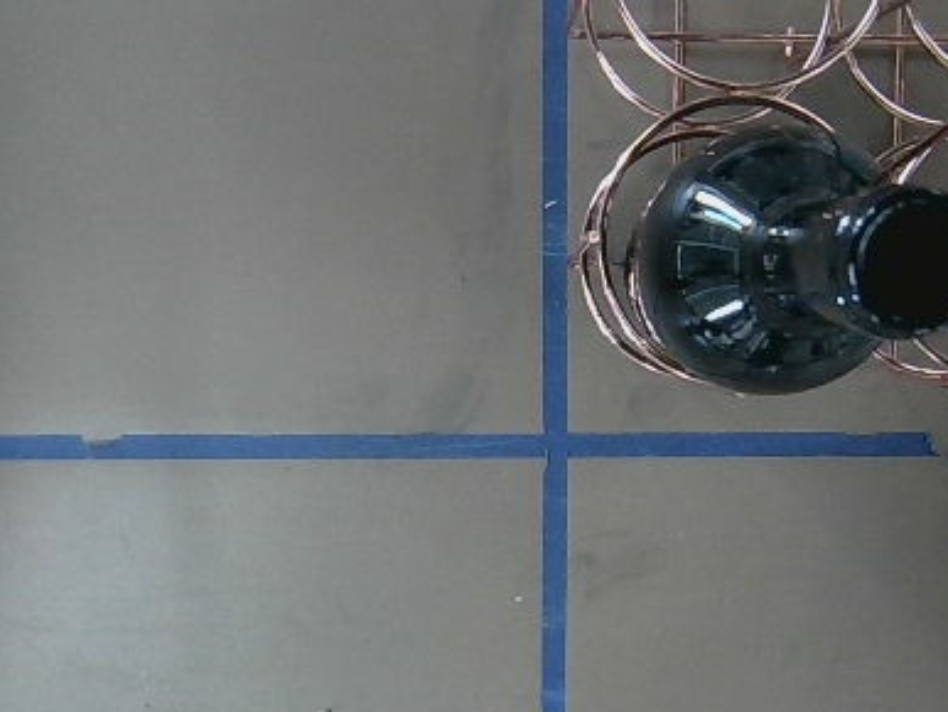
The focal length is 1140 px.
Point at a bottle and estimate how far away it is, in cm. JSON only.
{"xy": [779, 259], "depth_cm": 25.9}
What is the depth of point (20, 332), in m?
0.452
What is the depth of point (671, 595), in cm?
46.7
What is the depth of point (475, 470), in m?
0.461
